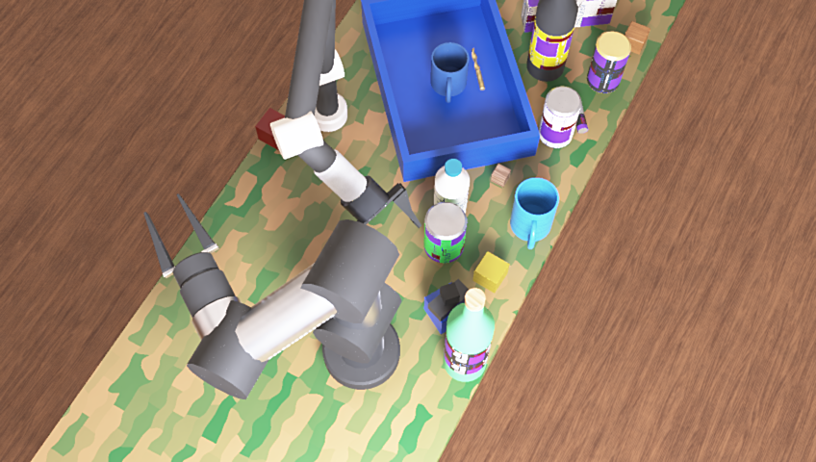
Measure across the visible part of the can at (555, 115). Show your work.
True size ≈ 6.2 cm
Endpoints: (543, 112), (575, 121)
Size in pixels = √((575 - 543)² + (121 - 112)²) = 33 px
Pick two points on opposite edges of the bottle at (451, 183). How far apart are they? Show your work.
True size ≈ 5.8 cm
Endpoints: (435, 182), (468, 186)
Size in pixels = √((468 - 435)² + (186 - 182)²) = 33 px
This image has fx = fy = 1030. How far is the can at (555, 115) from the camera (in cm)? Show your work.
Depth = focal length × true size / size in pixels = 1030 × 6.2 / 33 = 193.5 cm
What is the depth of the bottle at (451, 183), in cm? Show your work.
Depth = focal length × true size / size in pixels = 1030 × 5.8 / 33 = 181.0 cm
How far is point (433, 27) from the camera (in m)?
2.10
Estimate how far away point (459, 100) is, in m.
2.03
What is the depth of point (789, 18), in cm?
316.5
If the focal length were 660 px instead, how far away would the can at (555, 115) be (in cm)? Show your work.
Depth = focal length × true size / size in pixels = 660 × 6.2 / 33 = 124.0 cm
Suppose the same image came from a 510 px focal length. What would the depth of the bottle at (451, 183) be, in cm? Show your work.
Depth = focal length × true size / size in pixels = 510 × 5.8 / 33 = 89.6 cm
